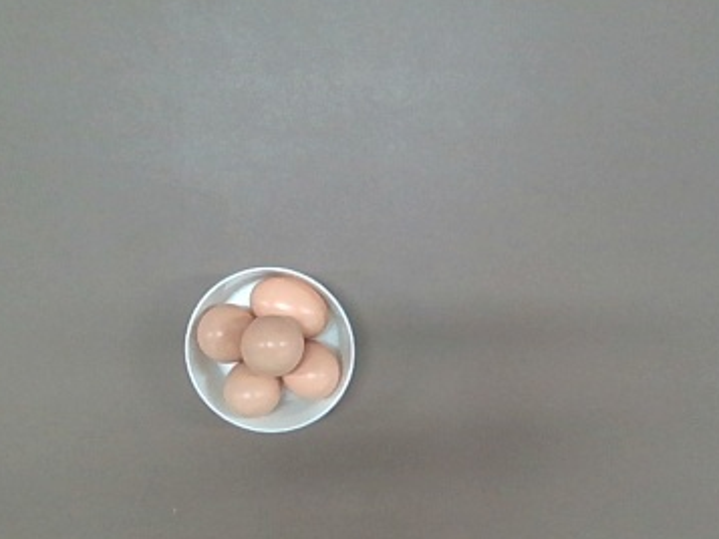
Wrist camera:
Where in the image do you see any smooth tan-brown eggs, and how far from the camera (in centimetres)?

x=272, y=346, 52.5 cm

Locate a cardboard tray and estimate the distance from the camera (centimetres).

can't see any cardboard tray

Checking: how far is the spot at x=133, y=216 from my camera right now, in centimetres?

around 58.4 cm

